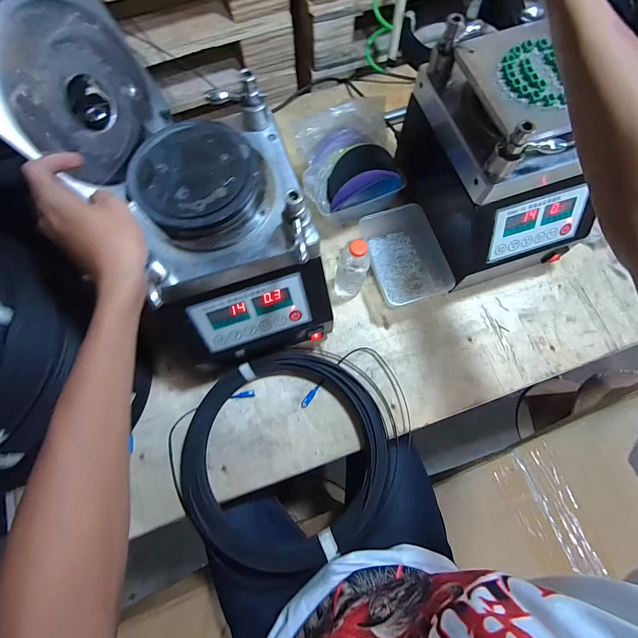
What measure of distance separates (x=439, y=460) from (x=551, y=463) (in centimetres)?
69.0

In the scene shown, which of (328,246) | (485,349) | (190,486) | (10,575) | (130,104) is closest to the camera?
(10,575)

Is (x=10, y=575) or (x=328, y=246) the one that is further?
(x=328, y=246)

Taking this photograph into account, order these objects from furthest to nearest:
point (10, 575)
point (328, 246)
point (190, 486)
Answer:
point (328, 246), point (190, 486), point (10, 575)

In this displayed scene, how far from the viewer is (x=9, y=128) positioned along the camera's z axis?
11.60 inches

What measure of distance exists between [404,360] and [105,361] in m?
0.46

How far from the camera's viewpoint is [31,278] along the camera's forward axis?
14.51 inches

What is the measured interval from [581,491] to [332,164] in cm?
79.0

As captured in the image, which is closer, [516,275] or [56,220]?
[56,220]

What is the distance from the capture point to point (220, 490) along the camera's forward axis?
0.54 metres

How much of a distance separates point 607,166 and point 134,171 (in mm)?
468

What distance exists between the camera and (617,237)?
0.911 ft

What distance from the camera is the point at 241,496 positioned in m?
0.54

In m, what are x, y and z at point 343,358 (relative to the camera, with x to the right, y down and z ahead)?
(0.044, 0.070, 0.595)

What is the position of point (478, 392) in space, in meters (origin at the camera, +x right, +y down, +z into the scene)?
(0.275, 0.127, 0.579)

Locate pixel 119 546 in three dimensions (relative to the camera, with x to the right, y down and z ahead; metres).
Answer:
(-0.149, 0.170, 0.250)

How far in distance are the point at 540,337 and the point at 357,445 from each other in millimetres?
384

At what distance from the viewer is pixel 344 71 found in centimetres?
87.7

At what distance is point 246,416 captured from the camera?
1.868 ft

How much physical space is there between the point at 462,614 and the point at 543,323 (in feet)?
1.75

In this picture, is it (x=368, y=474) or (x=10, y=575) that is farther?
(x=368, y=474)

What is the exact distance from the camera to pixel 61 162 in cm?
32.2

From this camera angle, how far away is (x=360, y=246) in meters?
0.51
